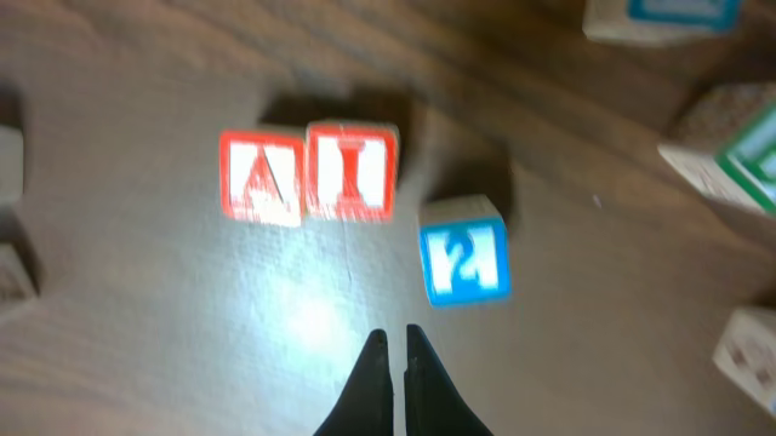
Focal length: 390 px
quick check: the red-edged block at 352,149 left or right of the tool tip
left

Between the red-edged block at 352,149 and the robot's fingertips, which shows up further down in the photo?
the robot's fingertips

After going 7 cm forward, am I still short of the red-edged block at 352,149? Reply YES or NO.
NO

